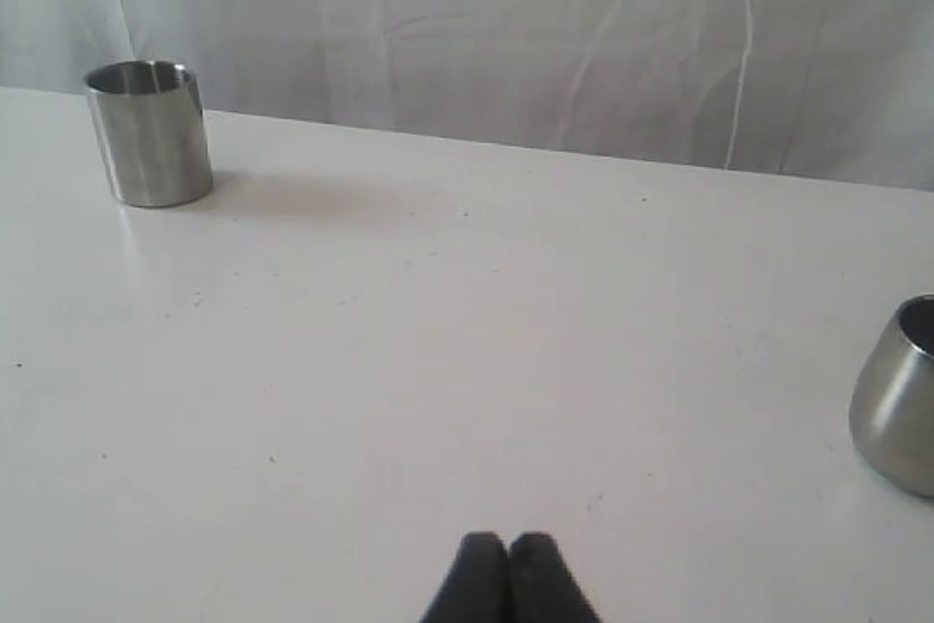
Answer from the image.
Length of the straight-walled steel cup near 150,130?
0.108m
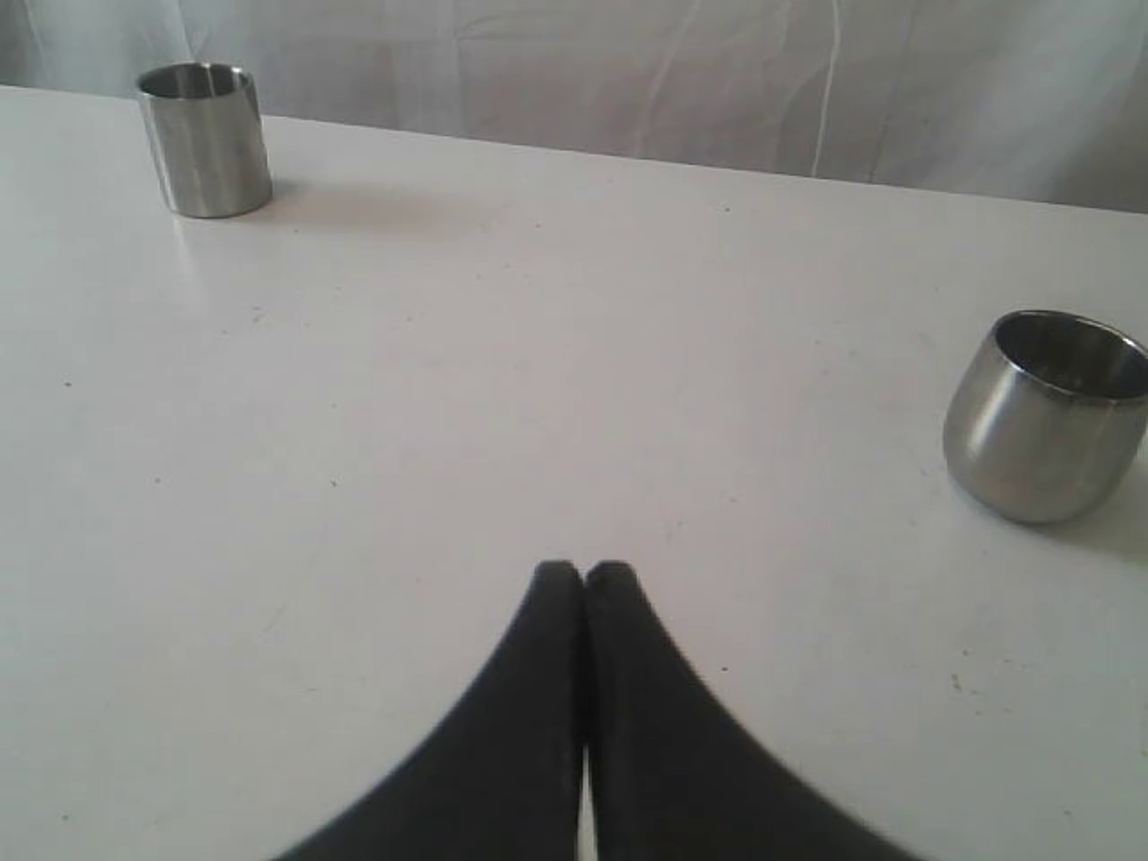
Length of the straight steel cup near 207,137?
0.110m
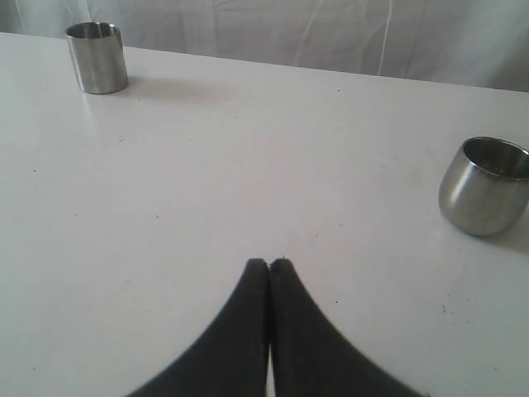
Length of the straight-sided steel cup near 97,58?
0.111m
